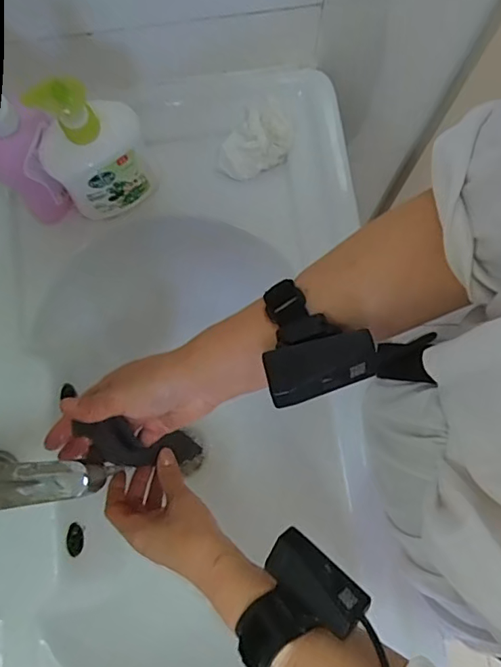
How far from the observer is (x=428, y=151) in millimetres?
714

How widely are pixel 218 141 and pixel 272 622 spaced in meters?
0.47

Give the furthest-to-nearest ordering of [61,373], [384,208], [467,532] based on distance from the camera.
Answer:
[384,208] → [61,373] → [467,532]

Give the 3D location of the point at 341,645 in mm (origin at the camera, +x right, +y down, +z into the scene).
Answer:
(58, 199, 313)

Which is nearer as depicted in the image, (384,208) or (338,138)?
(338,138)

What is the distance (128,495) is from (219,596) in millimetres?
130

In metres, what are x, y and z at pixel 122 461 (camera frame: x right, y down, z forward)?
(-0.111, 0.111, 0.428)

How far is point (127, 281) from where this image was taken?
591 mm

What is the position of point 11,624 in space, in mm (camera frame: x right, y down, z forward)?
(-219, 267, 451)

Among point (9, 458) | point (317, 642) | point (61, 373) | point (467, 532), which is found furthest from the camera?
point (61, 373)

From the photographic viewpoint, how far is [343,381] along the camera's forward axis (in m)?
0.31

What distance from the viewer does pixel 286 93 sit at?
1.775ft

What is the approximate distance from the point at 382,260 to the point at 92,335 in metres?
0.40

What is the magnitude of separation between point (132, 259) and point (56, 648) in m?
0.40

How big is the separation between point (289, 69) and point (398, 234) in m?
0.34

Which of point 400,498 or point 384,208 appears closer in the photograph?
point 400,498

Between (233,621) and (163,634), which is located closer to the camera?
(233,621)

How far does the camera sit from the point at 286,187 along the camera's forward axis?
21.24 inches

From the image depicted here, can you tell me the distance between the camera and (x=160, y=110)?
0.54 m

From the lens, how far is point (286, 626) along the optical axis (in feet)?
1.08

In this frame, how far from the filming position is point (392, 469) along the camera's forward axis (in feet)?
1.22

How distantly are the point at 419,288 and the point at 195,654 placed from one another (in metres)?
0.43

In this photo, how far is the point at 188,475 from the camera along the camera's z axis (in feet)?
2.00
